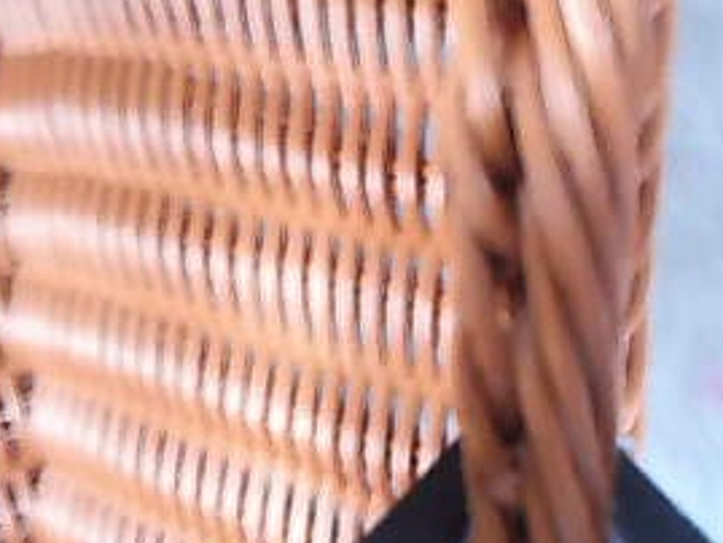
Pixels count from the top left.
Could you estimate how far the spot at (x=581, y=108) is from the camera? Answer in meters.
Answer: Roughly 0.096 metres.
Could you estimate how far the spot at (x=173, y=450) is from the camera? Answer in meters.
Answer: Roughly 0.227 metres.
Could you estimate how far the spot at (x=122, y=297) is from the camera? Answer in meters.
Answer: Roughly 0.230 metres.
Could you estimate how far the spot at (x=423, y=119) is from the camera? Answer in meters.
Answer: Roughly 0.176 metres.
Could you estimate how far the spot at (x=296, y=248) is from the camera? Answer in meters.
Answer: Roughly 0.196 metres.
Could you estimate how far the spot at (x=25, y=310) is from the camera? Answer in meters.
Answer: Roughly 0.254 metres.
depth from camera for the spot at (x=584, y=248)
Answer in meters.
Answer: Close to 0.099 metres.
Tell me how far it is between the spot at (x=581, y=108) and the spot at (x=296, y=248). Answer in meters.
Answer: 0.105 metres
